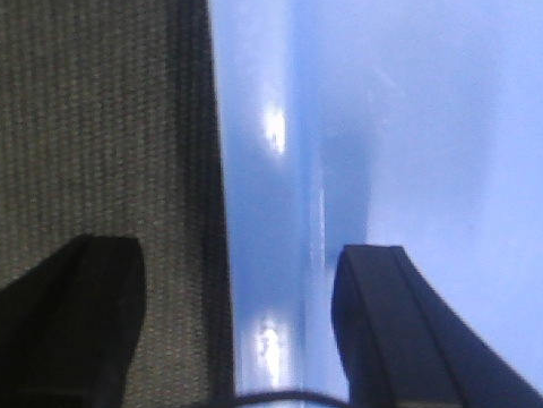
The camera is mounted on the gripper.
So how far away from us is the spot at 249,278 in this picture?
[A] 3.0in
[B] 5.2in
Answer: [B] 5.2in
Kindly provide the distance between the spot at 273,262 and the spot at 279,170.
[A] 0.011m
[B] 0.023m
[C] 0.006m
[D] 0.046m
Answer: [B] 0.023m
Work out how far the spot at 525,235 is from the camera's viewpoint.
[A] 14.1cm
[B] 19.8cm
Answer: [A] 14.1cm
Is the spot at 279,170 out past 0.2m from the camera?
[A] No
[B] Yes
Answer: [A] No
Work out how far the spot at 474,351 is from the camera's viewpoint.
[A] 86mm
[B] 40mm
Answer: [A] 86mm
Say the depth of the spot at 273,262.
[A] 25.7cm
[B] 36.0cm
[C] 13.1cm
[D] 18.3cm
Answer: [C] 13.1cm
